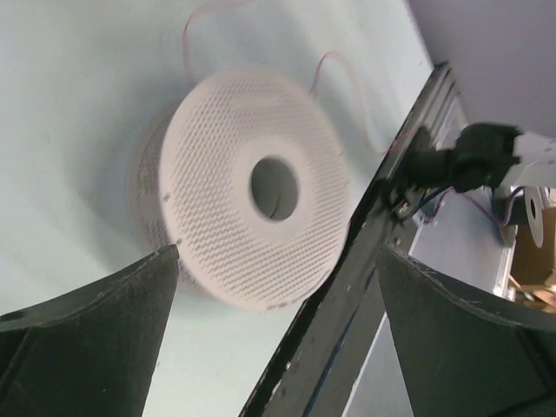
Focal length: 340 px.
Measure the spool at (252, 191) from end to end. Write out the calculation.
Physical size ≈ 19.2 cm
Opposite edges: (222, 300), (285, 78)
Size in pixels = √((285 - 222)² + (300 - 78)²) = 231 px
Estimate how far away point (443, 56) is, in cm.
71.5
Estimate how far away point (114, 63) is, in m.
0.26
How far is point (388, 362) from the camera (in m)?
0.49
